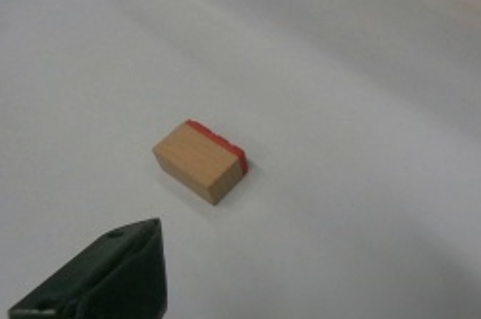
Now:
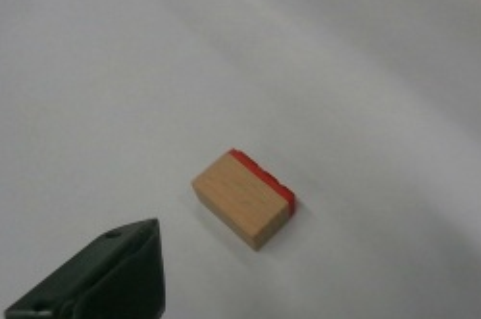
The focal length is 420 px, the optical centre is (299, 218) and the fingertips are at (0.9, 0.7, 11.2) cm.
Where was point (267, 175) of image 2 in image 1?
[219, 138]
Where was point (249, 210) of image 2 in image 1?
[203, 166]
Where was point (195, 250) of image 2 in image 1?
[159, 210]
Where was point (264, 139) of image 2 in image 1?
[218, 113]
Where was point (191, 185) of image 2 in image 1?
[152, 152]
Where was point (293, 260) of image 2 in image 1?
[250, 212]
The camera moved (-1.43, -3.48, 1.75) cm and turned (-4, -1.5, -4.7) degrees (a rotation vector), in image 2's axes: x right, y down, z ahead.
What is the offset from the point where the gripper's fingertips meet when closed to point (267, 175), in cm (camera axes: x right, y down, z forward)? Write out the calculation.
Match in image 1: (219, 138)
Lens distortion: small
Corrected for the turn = (219, 138) rotated by (4, 1.5, 4.7) degrees = (237, 102)
Disparity in y = 102 - 175 = -73 px
Pixels from centre = 102 - 218 = -116 px
Depth = (focal length · move down - pixels from centre · move ahead) / disparity = (420 · (-3.48) - (-116) · 1.75) / (-73) = (-1461.6 - (-203)) / (-73) = -1258.6 / (-73) = 17.2 cm
Right of the camera = (x - centre x) · depth / focal length = (267 - 299) · 17.2 / 420 = -1.3 cm
Down from the camera = (y - centre y) · depth / focal length = (175 - 218) · 17.2 / 420 = -1.8 cm
Offset = (right, down, depth) - fingertips = (-1.3, -1.8, 17.2) - (0.9, 0.7, 11.2) = (-2.2, -2.5, 6.0) cm
Would the fingertips close on that exact spot? no
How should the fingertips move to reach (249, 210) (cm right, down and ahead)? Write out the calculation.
Match in image 1: (203, 166)
Lens distortion: small
Corrected for the turn = (203, 166) rotated by (4, 1.5, 4.7) degrees = (219, 129)
Disparity in y = 129 - 210 = -81 px
Pixels from centre = 129 - 218 = -89 px
Depth = (focal length · move down - pixels from centre · move ahead) / disparity = (420 · (-3.48) - (-89) · 1.75) / (-81) = (-1461.6 - (-155.75)) / (-81) = -1305.85 / (-81) = 16.1 cm
Right of the camera = (x - centre x) · depth / focal length = (249 - 299) · 16.1 / 420 = -1.9 cm
Down from the camera = (y - centre y) · depth / focal length = (210 - 218) · 16.1 / 420 = -0.3 cm
Offset = (right, down, depth) - fingertips = (-1.9, -0.3, 16.1) - (0.9, 0.7, 11.2) = (-2.8, -1.0, 4.9) cm
Would the fingertips close on that exact spot? no
